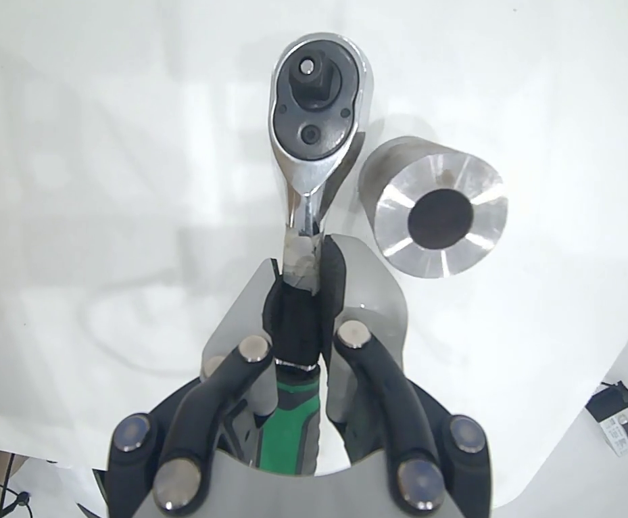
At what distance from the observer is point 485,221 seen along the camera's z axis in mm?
91

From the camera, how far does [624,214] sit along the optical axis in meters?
0.14

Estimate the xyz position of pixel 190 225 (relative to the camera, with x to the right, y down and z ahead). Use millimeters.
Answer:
(-58, -15, 154)

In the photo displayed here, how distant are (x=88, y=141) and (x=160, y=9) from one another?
63mm

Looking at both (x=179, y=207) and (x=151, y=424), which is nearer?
(x=151, y=424)

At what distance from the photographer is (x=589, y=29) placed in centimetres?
11.0

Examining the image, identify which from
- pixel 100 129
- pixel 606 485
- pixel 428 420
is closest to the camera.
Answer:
pixel 428 420

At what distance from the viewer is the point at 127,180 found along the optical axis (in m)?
0.14

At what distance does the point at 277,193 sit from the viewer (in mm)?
145

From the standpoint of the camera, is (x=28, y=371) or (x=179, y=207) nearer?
(x=179, y=207)

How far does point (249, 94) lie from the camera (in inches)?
5.00

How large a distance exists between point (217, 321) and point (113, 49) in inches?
5.20

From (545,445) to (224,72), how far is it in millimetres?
276

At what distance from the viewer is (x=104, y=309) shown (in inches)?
6.96

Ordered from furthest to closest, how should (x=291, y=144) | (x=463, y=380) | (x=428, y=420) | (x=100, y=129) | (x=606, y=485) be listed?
(x=606, y=485) > (x=463, y=380) > (x=100, y=129) > (x=291, y=144) > (x=428, y=420)

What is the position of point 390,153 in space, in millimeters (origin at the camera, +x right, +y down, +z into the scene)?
(26, -36, 110)

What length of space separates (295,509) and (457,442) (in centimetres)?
3.4

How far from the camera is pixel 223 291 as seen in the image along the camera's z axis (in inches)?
6.67

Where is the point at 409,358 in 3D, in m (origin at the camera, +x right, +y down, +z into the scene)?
(0.052, 0.055, 0.184)

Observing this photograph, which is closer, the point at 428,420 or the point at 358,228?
the point at 428,420

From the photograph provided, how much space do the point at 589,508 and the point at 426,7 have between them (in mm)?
1811

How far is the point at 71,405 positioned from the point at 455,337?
0.788 feet

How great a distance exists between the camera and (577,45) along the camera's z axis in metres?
0.11
